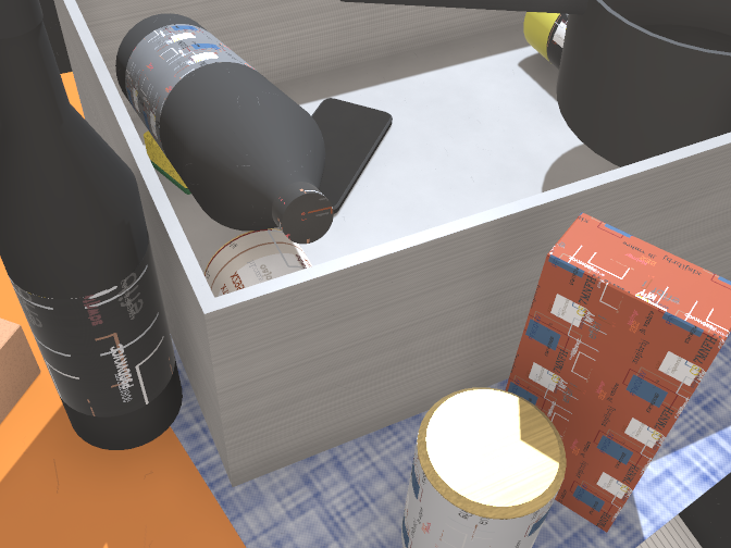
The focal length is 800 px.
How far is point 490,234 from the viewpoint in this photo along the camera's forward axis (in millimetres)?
430

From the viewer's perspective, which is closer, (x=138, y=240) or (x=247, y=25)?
(x=138, y=240)

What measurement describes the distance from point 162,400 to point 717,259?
397mm

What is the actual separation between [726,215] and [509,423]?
238 mm

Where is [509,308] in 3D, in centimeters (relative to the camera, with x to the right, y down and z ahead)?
(8.8, 2.1, 49.5)

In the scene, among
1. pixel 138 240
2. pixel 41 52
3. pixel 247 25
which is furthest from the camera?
pixel 247 25

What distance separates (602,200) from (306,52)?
1.354 ft

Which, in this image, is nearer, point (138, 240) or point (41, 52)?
point (41, 52)

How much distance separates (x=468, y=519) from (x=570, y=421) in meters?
0.095

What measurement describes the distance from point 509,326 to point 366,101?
0.341m

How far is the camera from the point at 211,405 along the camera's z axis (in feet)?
1.517

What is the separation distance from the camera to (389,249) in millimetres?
404

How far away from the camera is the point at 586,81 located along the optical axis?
0.584 metres

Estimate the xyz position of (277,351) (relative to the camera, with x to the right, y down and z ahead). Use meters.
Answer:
(-0.046, 0.041, 0.417)

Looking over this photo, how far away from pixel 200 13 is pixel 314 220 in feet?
1.168

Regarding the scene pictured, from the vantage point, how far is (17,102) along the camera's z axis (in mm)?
337

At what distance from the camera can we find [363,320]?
1.420 ft

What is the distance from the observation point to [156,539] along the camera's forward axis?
471 millimetres

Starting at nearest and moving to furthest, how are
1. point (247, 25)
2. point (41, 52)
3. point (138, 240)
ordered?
point (41, 52), point (138, 240), point (247, 25)

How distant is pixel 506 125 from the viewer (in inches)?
29.71

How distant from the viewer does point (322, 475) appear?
1.655 feet

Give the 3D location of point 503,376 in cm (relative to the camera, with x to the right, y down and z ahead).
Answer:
(9.5, 7.1, 55.7)
